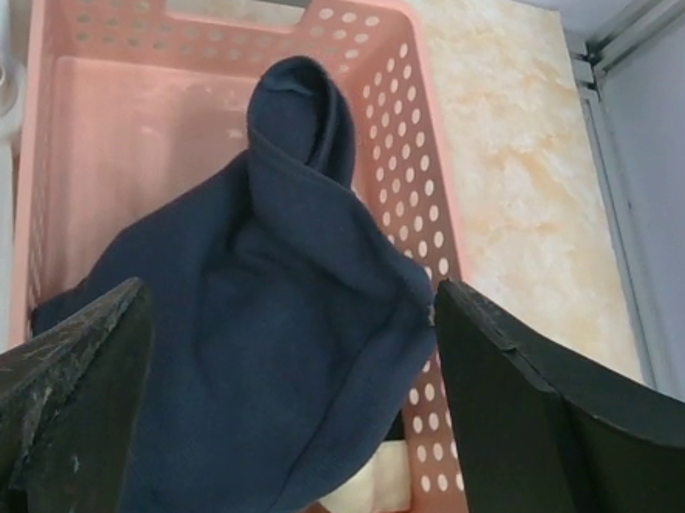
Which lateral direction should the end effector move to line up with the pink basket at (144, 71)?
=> left
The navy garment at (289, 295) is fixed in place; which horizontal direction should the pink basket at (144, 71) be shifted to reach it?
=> right
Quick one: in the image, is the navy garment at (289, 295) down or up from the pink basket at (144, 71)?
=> down
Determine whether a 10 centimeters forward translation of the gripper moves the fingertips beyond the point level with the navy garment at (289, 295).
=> Yes
